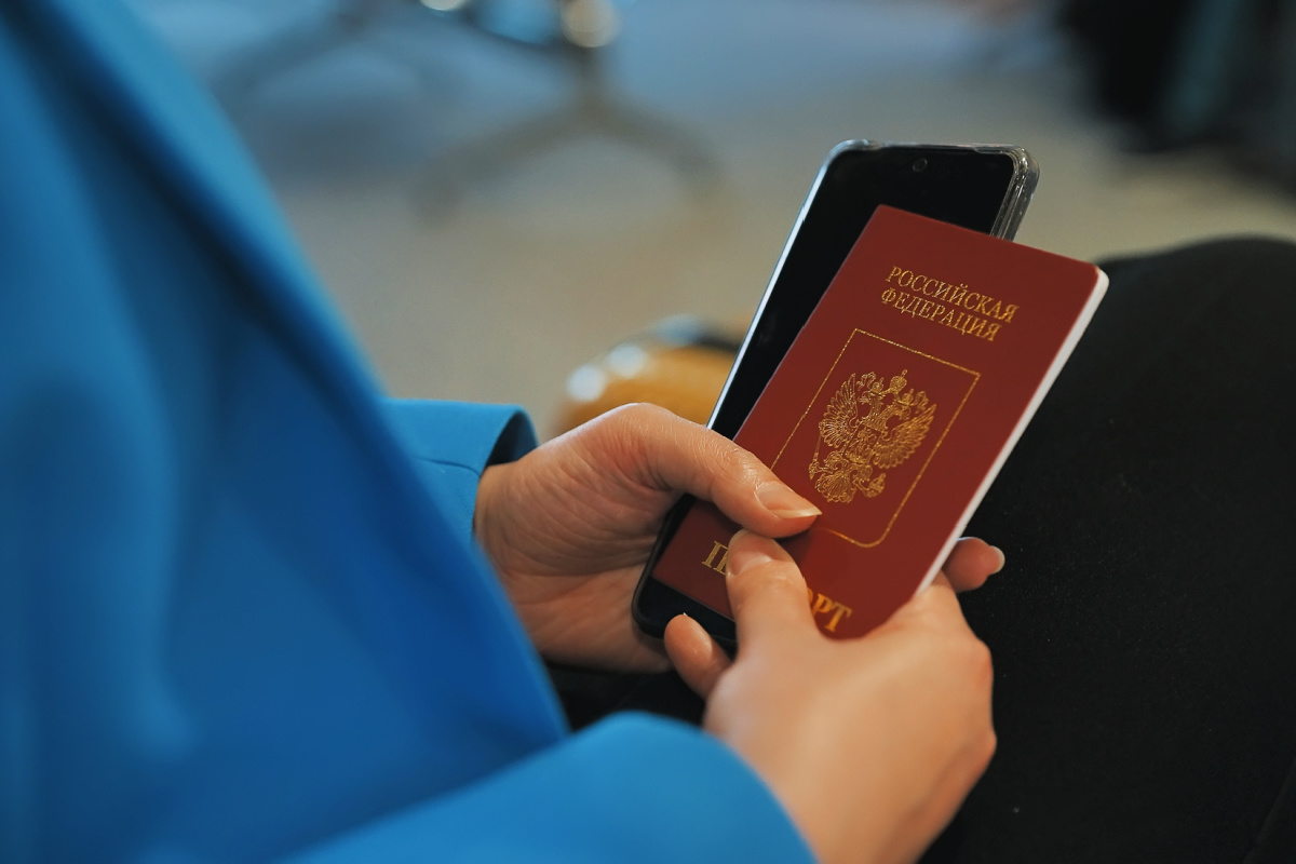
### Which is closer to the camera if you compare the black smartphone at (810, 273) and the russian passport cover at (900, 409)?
russian passport cover

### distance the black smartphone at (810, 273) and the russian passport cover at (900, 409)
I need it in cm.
7.2

